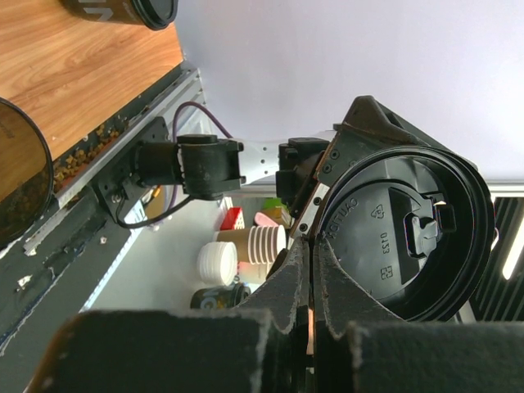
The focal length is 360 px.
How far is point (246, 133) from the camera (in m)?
0.824
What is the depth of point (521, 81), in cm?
71.4
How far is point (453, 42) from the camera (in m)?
0.680
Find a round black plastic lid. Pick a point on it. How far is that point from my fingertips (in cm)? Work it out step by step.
Where the fingertips would meet: pixel (311, 241), depth: about 14.9 cm
Round black plastic lid: pixel (6, 155), depth: about 23.8 cm
Ahead = object depth - fingertip depth = 23.8 - 14.9 = 8.9 cm
Right of the fingertips: about -20.9 cm
Down from the fingertips: about -4.8 cm
Distance = sqrt(ahead^2 + right^2 + down^2) = sqrt(8.9^2 + (-20.9)^2 + (-4.8)^2) = 23.2 cm
